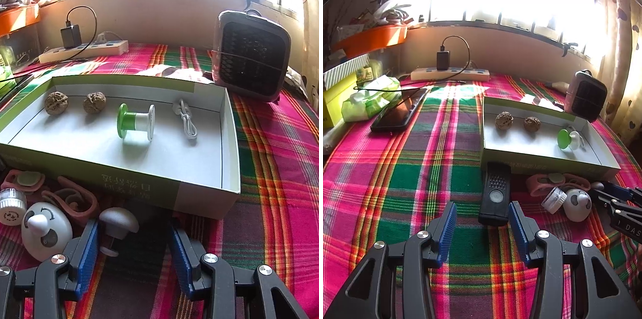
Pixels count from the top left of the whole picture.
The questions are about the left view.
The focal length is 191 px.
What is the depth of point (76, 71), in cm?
33.5
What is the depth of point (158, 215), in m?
0.134
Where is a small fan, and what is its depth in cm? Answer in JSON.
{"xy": [251, 57], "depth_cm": 18.6}
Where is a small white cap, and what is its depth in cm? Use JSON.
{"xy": [10, 207], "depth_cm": 11.6}
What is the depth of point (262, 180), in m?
0.145
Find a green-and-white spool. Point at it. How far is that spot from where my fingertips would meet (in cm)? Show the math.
Where the fingertips would meet: at (133, 227), depth: about 12.9 cm
Green-and-white spool: at (136, 122), depth: about 16.6 cm
Ahead = object depth - fingertip depth = 16.6 - 12.9 = 3.7 cm
Right of the fingertips: about 0.3 cm
Down from the fingertips: about -8.3 cm
Total distance = sqrt(ahead^2 + right^2 + down^2) = sqrt(3.7^2 + 0.3^2 + (-8.3)^2) = 9.1 cm
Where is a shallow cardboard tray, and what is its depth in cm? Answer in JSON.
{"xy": [202, 197], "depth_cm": 11.1}
